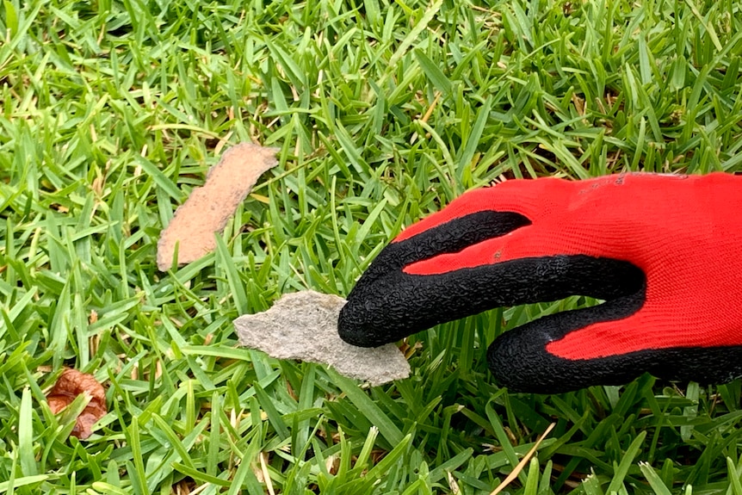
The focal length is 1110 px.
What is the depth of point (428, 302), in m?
0.320
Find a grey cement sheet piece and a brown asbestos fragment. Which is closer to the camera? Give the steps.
Grey cement sheet piece: pixel (317, 337), depth: about 37.3 cm
Brown asbestos fragment: pixel (213, 204), depth: about 42.6 cm
Compare the depths: 37.3 < 42.6
Closer: grey cement sheet piece
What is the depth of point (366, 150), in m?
0.442
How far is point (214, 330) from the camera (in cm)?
39.0
